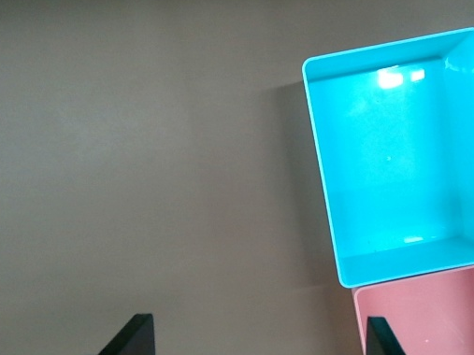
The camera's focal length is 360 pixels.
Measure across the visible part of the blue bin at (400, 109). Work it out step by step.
Real size: about 32.2 cm
Edges: (390, 43), (430, 271)
Size in the image = sqrt((430 - 390)^2 + (271 - 43)^2) = 231 px
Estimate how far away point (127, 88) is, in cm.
57.5
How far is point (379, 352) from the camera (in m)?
0.128
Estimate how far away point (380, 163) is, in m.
0.592
